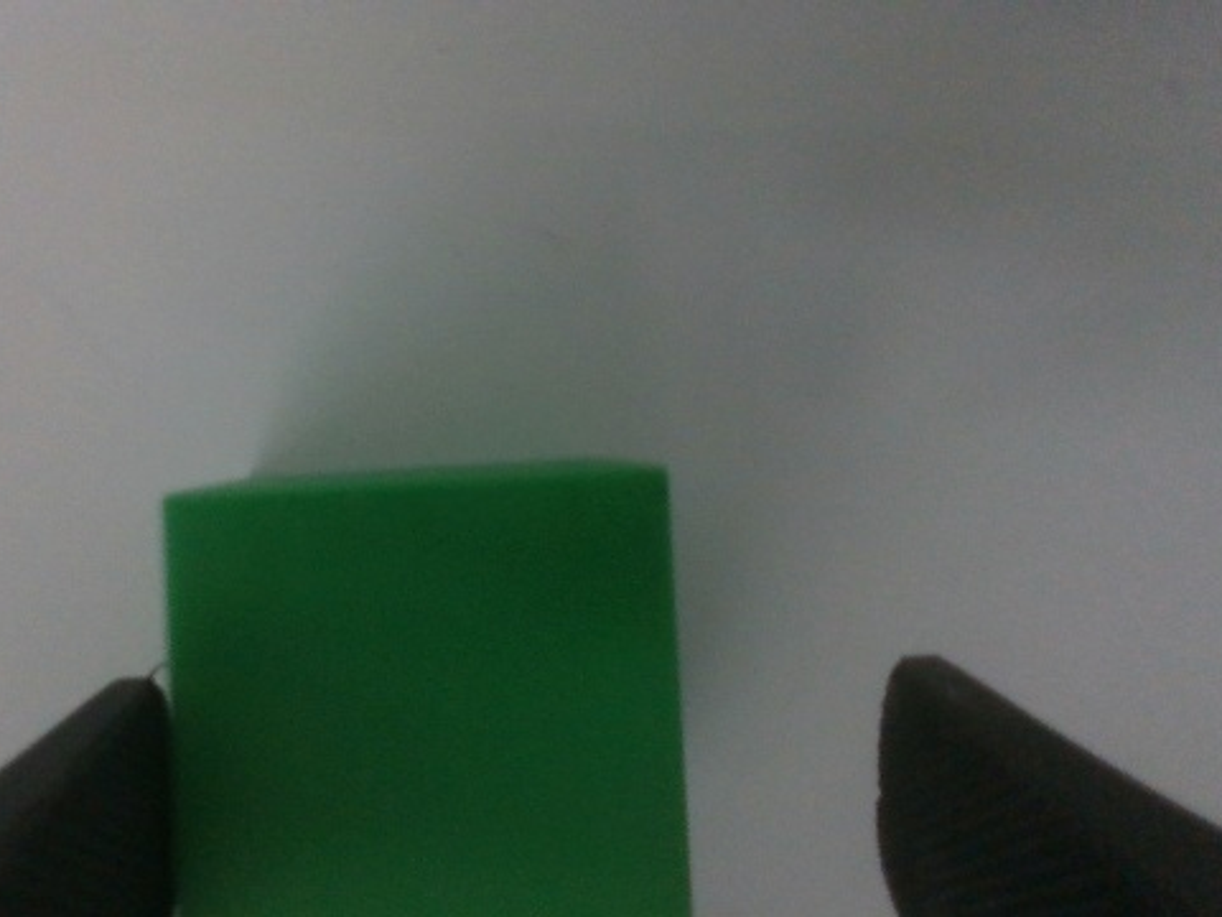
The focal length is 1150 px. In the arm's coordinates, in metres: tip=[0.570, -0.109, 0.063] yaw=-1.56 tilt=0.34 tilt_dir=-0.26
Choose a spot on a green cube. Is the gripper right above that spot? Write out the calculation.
Green cube: pixel (423, 627)
Spot straight below the gripper: (526, 760)
Offset right in the picture: about -0.010 m
Offset up in the picture: about 0.015 m
Picture right, in the arm's axes = (cos(yaw), sin(yaw)) = (cos(-1.56), sin(-1.56)) = (0.011, -1.000)
Picture up, in the arm's axes = (-sin(yaw), cos(yaw)) = (1.000, 0.011)
Move = offset right * picture right + offset up * picture up = -0.010 * (0.011, -1.000) + 0.015 * (1.000, 0.011) = (0.015, 0.010) m
Target = tip + move = (0.570, -0.109) + (0.015, 0.010) = (0.585, -0.099) m
Length of the move = sqrt(0.015^2 + 0.010^2) = 0.018 m
Lined up (within 0.02 m)? 0.018 < 0.02, so yes
